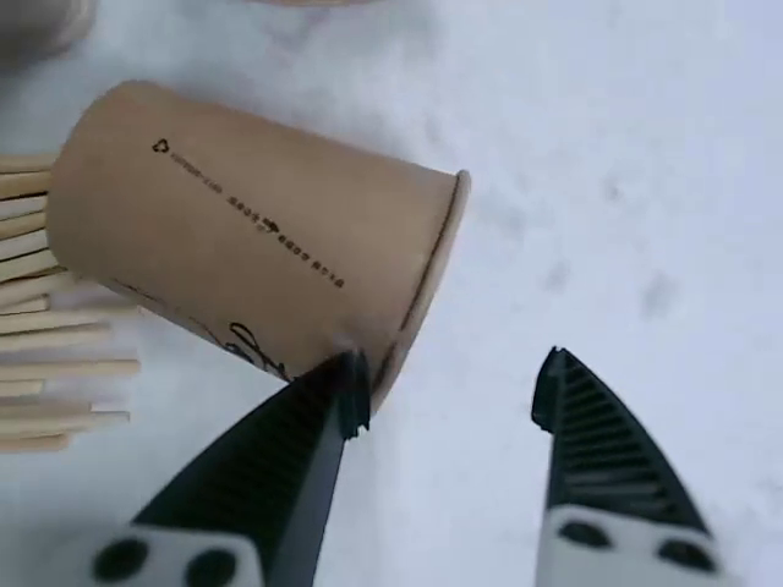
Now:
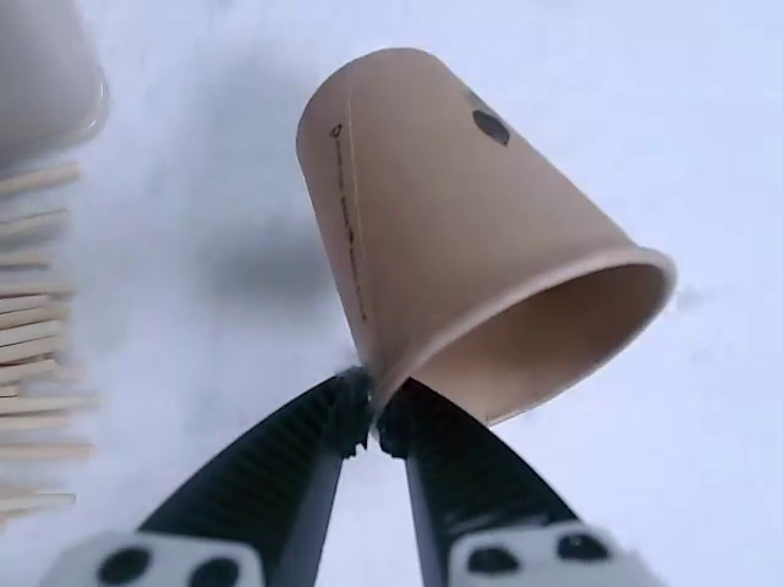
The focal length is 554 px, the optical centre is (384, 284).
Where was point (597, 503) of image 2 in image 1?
[724, 444]
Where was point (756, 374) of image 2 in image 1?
out of view
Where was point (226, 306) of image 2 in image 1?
hidden
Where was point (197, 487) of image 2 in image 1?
on the gripper
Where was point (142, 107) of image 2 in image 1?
out of view
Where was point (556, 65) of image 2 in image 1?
out of view
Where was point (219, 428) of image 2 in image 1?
hidden
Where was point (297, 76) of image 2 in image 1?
out of view
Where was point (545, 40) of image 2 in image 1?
out of view
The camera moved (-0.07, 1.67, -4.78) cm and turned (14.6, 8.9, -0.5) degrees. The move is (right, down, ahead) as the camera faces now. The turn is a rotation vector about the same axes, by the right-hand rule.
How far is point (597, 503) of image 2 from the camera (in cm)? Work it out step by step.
Same point in image 1: (724, 444)
Lens distortion: small
Corrected for the turn = (724, 444) rotated by (-14.6, -8.9, 0.5) degrees = (642, 594)
Parallax in y = 594 - 503 = 91 px
Pixels from centre = 594 - 284 = 310 px
Depth = (focal length * move down - pixels from centre * move ahead) / parallax = (554 * 1.67 - 310 * (-4.78)) / 91 = (925.18 - (-1481.8)) / 91 = 2406.98 / 91 = 26.5 cm
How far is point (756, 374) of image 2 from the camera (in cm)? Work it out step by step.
Same point in image 1: out of view, so can't triangulate
Depth ≈ 27.8 cm
